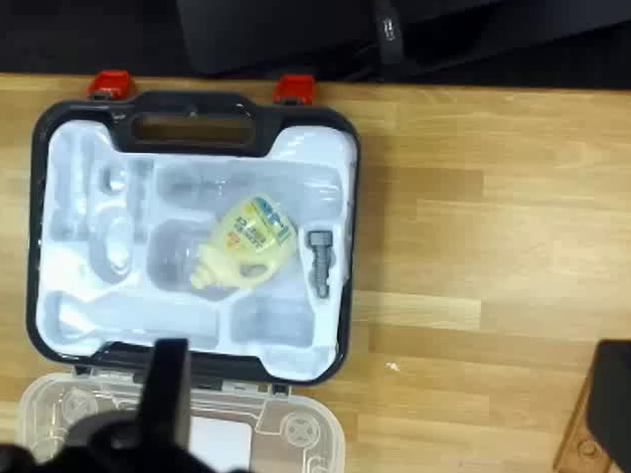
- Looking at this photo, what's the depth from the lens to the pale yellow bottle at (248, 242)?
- Approximately 59.7 cm.
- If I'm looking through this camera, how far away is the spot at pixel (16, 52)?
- Roughly 149.8 cm.
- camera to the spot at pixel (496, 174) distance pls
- It's 63.7 cm away.
